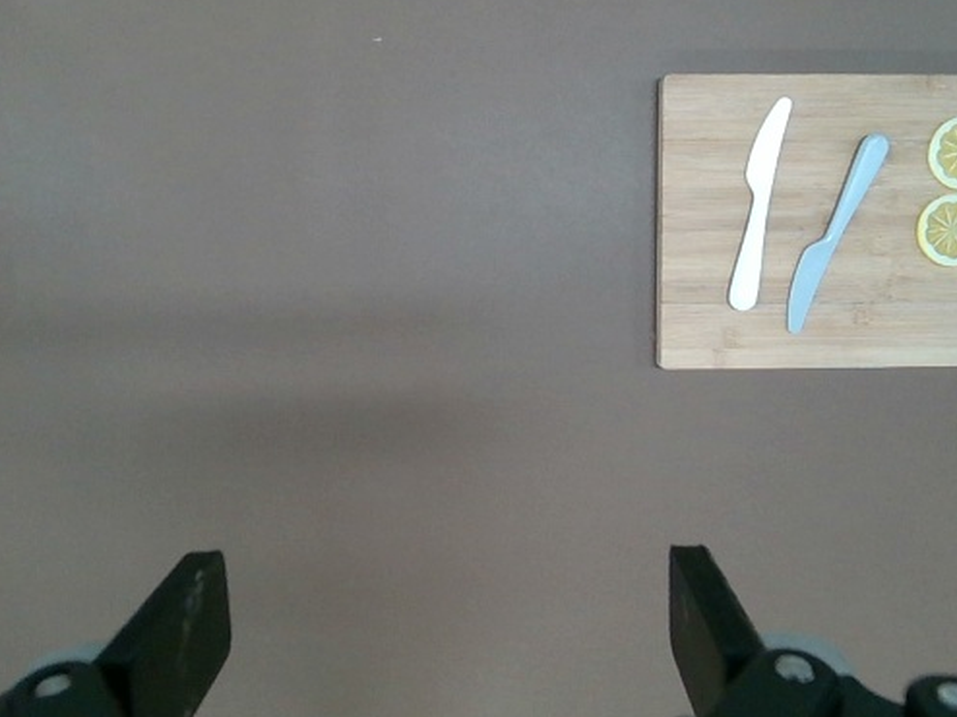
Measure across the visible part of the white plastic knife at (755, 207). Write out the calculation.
True span ≈ 16.8 cm
Edge pixels: (738, 309), (774, 103)
Apparent span = √((774 − 738)² + (309 − 103)²) = 209 px
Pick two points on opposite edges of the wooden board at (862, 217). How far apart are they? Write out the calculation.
True span ≈ 23.5 cm
Edge pixels: (862, 76), (862, 365)
Apparent span = 365 − 76 = 289 px
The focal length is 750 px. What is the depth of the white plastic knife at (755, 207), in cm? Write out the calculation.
Depth = focal length × true span ÷ apparent span = 750 × 16.8 ÷ 209 = 60.3 cm
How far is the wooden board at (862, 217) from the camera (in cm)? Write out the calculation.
Depth = focal length × true span ÷ apparent span = 750 × 23.5 ÷ 289 = 61.0 cm
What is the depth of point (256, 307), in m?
0.619
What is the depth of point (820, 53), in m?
0.609
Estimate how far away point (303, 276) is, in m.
0.617
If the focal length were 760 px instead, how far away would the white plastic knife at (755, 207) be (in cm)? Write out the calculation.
Depth = focal length × true span ÷ apparent span = 760 × 16.8 ÷ 209 = 61.1 cm
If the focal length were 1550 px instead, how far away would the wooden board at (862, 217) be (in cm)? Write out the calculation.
Depth = focal length × true span ÷ apparent span = 1550 × 23.5 ÷ 289 = 126.0 cm
